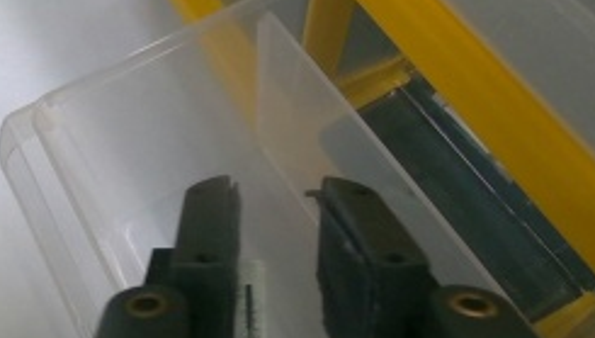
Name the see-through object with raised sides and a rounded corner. clear plastic bin
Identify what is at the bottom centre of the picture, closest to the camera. It's a pair of dark gripper fingers.
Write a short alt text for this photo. Gripper over a clear bin beside a yellow frame
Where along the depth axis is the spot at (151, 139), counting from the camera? approximately 23.6 cm
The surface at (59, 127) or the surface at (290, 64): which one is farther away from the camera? the surface at (290, 64)
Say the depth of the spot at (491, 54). approximately 11.7 cm
